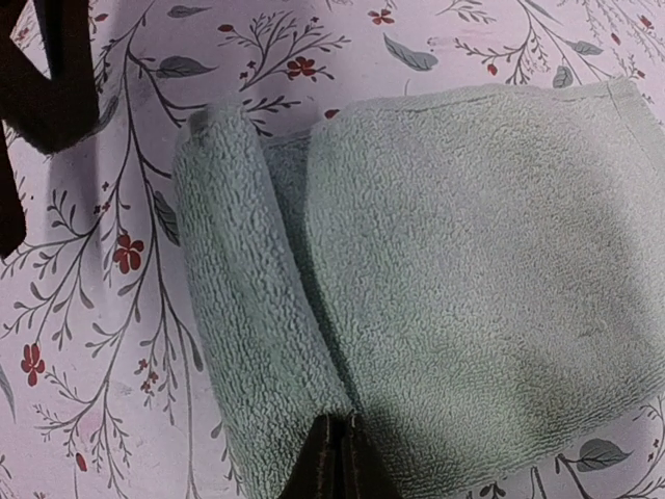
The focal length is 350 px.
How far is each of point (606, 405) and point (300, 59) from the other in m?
0.18

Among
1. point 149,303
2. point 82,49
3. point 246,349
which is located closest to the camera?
point 82,49

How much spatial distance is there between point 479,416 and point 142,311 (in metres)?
0.12

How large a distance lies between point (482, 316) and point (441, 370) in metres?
0.02

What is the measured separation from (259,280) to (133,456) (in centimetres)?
9.0

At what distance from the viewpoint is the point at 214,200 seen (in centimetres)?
10.2

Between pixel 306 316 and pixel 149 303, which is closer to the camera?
pixel 306 316

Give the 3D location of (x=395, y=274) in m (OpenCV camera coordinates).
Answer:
(0.018, 0.008, 0.103)

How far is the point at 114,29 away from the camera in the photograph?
0.497 ft

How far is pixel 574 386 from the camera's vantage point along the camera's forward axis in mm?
89

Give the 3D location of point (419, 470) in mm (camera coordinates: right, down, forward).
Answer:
(26, 69, 92)

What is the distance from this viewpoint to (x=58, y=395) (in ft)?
0.35

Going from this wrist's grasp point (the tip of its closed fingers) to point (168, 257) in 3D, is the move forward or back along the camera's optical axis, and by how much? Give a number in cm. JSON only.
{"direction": "forward", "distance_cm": 2.7}

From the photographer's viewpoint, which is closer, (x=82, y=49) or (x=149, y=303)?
(x=82, y=49)

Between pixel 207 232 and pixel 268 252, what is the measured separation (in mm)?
21

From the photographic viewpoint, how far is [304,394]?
0.296 ft

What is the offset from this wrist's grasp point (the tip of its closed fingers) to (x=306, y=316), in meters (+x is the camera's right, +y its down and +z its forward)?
(-0.009, -0.033, 0.003)

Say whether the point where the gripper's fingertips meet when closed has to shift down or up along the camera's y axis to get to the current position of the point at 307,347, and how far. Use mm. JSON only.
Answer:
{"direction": "up", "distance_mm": 25}

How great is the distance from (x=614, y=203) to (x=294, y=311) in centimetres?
11.9

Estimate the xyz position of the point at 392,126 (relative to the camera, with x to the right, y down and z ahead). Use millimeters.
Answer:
(19, -41, 113)

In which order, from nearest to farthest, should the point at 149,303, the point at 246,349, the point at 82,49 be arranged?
the point at 82,49
the point at 246,349
the point at 149,303

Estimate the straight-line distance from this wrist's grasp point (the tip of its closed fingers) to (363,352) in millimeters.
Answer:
24

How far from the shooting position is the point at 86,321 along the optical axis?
0.12 metres

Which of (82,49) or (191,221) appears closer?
(82,49)

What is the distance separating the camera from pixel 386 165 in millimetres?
110

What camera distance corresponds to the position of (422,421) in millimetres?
94

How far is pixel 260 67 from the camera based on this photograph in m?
0.14
